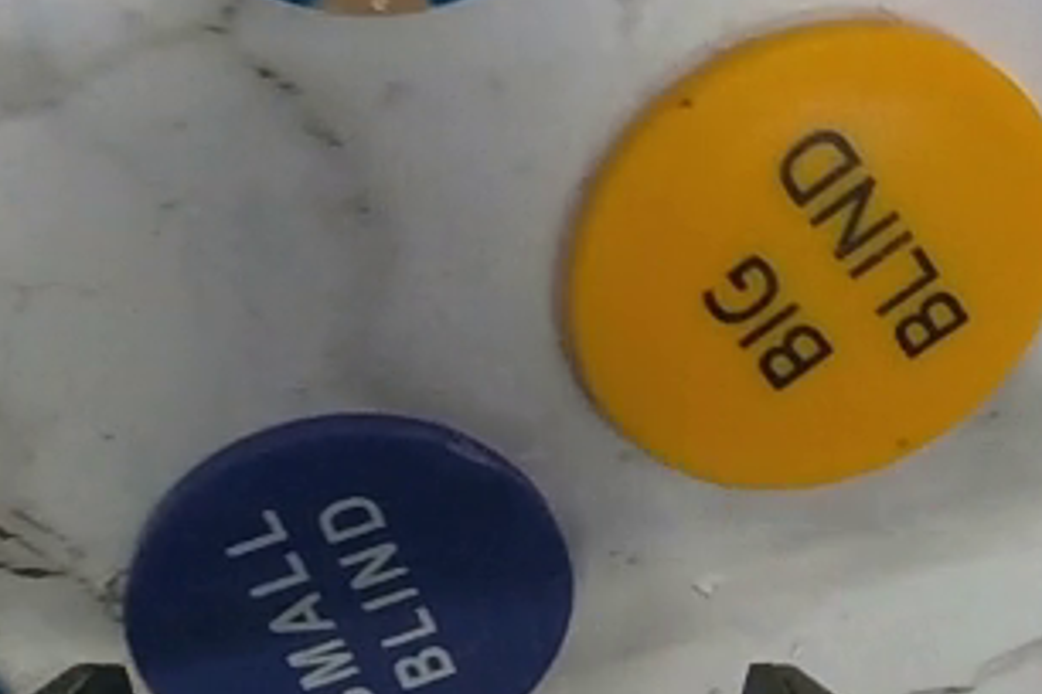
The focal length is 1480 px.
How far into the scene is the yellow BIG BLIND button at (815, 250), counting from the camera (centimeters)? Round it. Roughly 14 cm.
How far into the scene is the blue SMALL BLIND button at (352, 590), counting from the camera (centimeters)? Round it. Roughly 16 cm.
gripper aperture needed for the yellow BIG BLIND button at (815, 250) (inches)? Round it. Roughly 2 in.
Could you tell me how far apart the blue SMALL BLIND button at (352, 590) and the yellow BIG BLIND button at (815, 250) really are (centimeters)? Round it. Roughly 6 cm.
